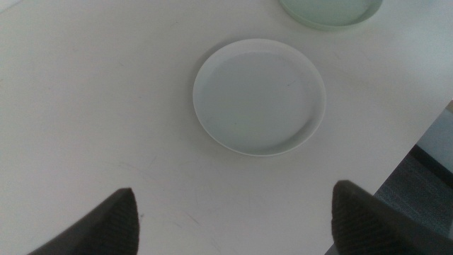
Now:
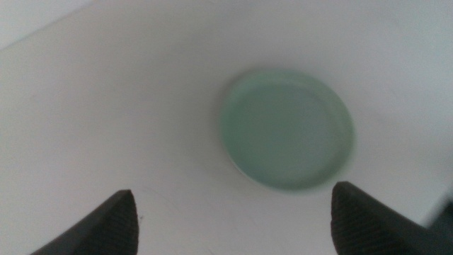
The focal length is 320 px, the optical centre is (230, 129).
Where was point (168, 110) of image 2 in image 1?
[135, 89]
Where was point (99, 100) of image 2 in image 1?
[64, 84]
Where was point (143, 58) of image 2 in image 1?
[105, 38]
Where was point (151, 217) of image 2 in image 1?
hidden
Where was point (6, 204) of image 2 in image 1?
out of view
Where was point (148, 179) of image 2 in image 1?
[122, 159]
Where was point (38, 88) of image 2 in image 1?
[0, 78]
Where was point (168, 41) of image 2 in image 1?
[130, 19]
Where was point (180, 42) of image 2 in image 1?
[143, 19]
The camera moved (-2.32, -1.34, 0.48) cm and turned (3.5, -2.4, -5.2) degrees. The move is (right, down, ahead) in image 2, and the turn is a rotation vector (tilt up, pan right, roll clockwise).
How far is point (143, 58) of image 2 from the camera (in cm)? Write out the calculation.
Same point in image 1: (105, 38)
Lens distortion: small
Corrected for the turn = (105, 38) rotated by (-3.5, 2.4, 5.2) degrees = (130, 50)
Disparity in x = 130 − 143 = -13 px
Pixels from centre = 130 − 230 = -100 px
Depth = (focal length × move right − pixels from centre × move ahead) ÷ disparity = (320 × (-2.32) − (-100) × 0.48) ÷ (-13) = (-742.4 − (-48)) ÷ (-13) = -694.4 ÷ (-13) = 53.4 cm
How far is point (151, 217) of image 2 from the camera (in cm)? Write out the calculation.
Same point in image 1: hidden, so can't triangulate
Depth ≈ 41.0 cm
